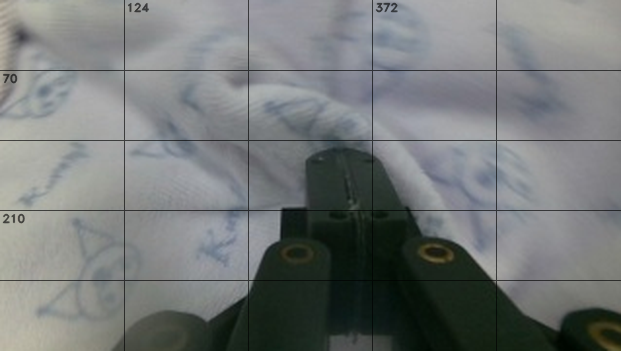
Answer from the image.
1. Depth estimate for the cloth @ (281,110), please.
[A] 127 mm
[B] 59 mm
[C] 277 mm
[A] 127 mm
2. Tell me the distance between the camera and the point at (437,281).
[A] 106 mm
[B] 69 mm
[B] 69 mm
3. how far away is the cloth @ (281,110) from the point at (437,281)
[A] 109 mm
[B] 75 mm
[B] 75 mm
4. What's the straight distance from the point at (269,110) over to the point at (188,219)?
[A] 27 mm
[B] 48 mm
[B] 48 mm
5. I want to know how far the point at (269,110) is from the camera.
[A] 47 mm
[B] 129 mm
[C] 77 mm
[B] 129 mm
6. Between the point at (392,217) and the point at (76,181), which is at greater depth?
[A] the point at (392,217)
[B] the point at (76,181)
[B] the point at (76,181)
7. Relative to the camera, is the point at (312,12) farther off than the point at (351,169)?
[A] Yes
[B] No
[A] Yes
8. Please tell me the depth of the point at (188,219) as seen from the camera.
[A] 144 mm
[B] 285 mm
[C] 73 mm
[A] 144 mm
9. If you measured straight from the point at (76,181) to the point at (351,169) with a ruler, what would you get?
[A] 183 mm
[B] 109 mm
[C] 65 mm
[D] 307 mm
[B] 109 mm
